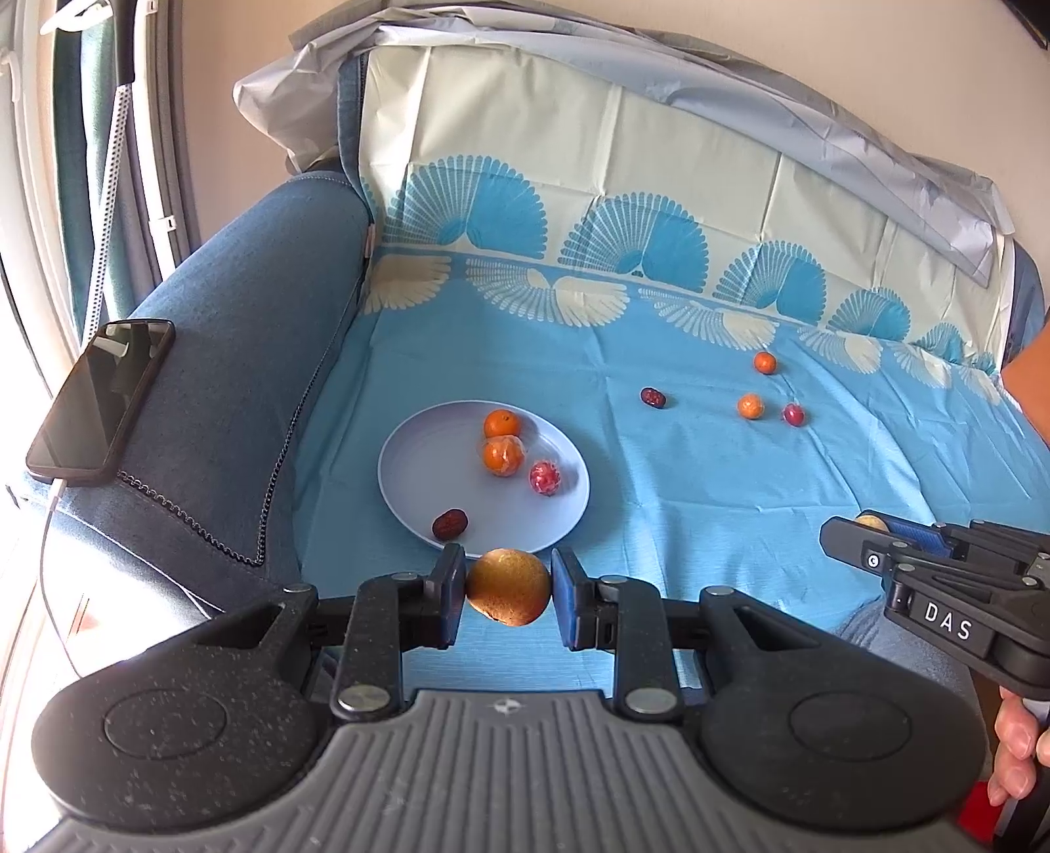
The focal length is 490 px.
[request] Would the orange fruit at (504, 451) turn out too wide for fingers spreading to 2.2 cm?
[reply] yes
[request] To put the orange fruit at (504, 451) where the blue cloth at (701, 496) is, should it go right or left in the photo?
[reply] right
